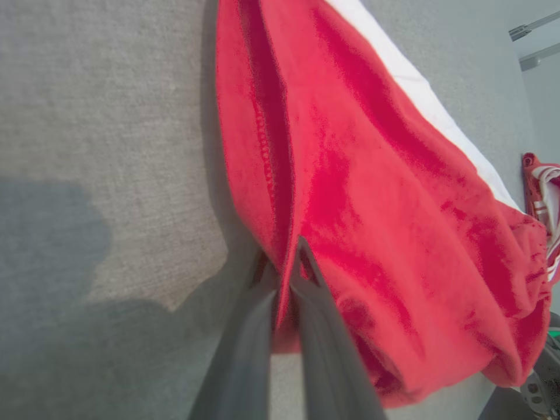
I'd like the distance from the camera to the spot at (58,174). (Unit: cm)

8.4

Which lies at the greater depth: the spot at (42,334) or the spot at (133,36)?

spot at (133,36)

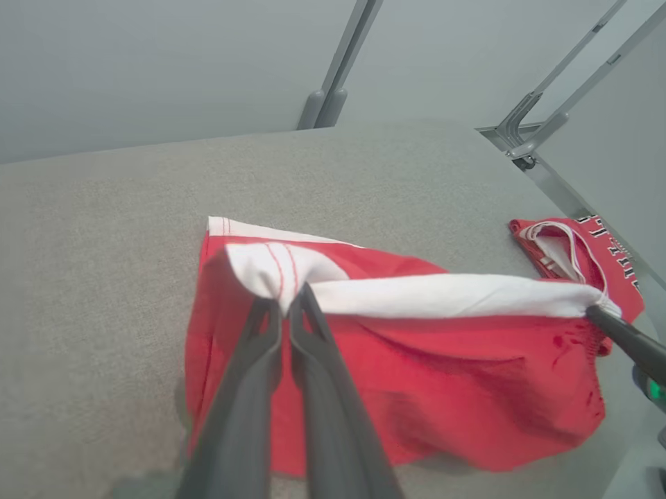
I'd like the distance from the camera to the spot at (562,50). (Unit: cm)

107.0

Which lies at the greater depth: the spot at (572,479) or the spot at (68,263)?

spot at (572,479)

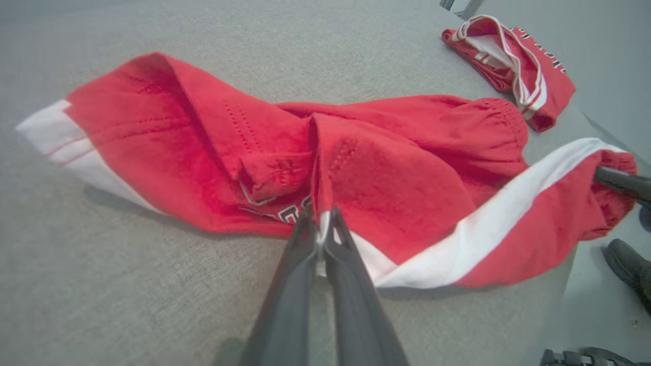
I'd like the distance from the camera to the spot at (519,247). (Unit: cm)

14.5

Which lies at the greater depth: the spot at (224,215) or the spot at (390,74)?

spot at (390,74)

